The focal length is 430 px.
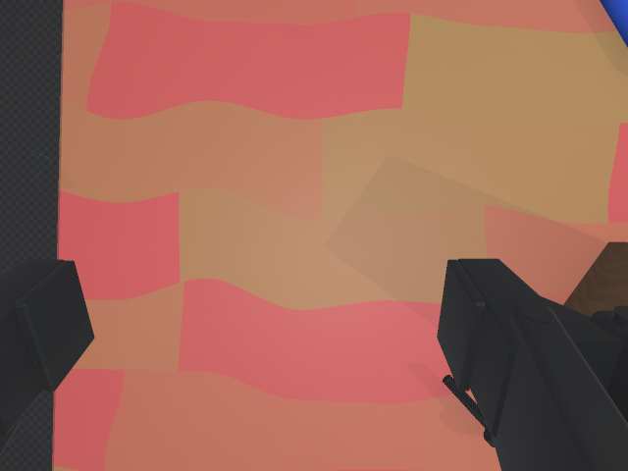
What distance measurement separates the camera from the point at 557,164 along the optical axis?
16.0 centimetres

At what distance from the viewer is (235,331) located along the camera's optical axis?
162 mm

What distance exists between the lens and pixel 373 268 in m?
0.161

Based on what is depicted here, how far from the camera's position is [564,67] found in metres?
0.160

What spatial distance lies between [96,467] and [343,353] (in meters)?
0.104

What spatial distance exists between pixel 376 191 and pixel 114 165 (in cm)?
10.0

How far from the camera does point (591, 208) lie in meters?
0.160

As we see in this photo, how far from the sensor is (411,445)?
161 millimetres

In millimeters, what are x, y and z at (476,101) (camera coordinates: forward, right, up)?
(160, 61, 50)

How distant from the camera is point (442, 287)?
6.33 inches

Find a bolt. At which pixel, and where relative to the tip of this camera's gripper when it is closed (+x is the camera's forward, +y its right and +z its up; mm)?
(469,406), offset (54, 68, -47)

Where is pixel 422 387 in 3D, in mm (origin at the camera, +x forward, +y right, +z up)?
(161, 41, -57)

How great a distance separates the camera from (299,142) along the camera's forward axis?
16.1 centimetres

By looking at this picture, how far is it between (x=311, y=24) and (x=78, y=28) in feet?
0.292

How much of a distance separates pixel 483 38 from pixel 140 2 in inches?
5.13
